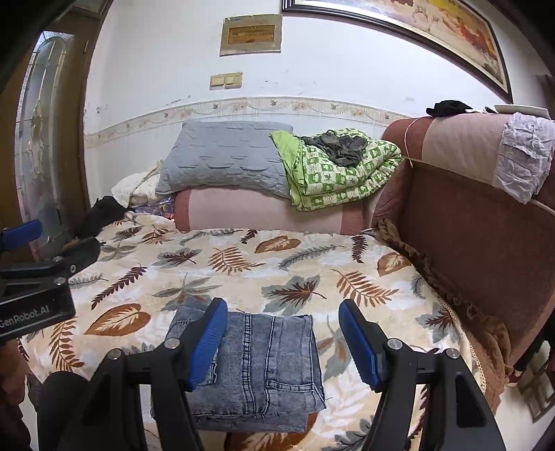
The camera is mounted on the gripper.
1. The leaf-patterned blanket at (243, 264): more than 300 mm from the lens or not? (yes/no)
Yes
2. Tell me if the spot at (311, 84) is farther away than the spot at (353, 323). (yes/no)
Yes
3. If you stretched a string from the spot at (311, 84) straight to the leaf-patterned blanket at (243, 264), how long would it be?
944 mm
4. Please give distance of the spot at (303, 158) from the spot at (353, 323).
718 mm
